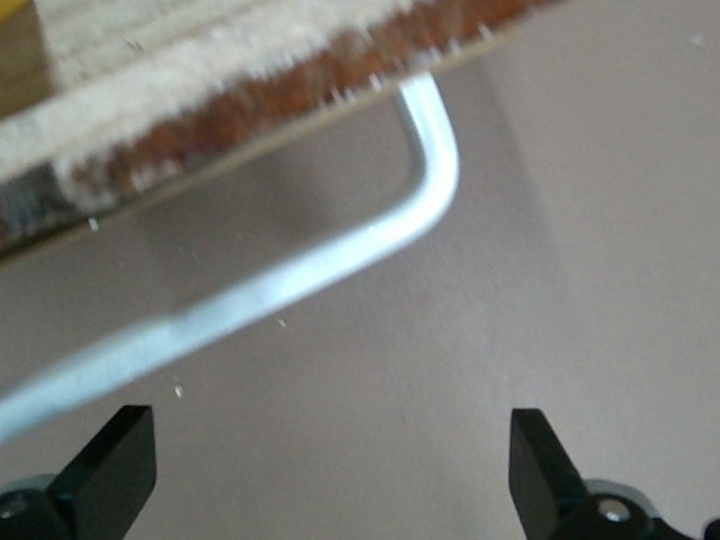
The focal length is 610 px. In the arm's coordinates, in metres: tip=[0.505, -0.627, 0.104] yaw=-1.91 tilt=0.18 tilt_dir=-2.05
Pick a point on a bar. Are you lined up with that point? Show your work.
Bar: at (252, 302)
Spot straight below the gripper: (302, 327)
Gap right in the picture ≈ -0.019 m
Gap up in the picture ≈ 0.046 m
Picture right, in the arm's axes = (cos(yaw), sin(yaw)) = (cos(-1.91), sin(-1.91)) = (-0.333, -0.943)
Picture up, in the arm's axes = (-sin(yaw), cos(yaw)) = (0.943, -0.333)
Move = gap right * picture right + gap up * picture up = -0.019 * (-0.333, -0.943) + 0.046 * (0.943, -0.333) = (0.050, 0.003) m
Target = tip + move = (0.505, -0.627) + (0.050, 0.003) = (0.555, -0.624) m
Length of the move = sqrt(0.050^2 + 0.003^2) = 0.050 m
Lined up (within 0.02 m)? 0.050 >= 0.02, so no
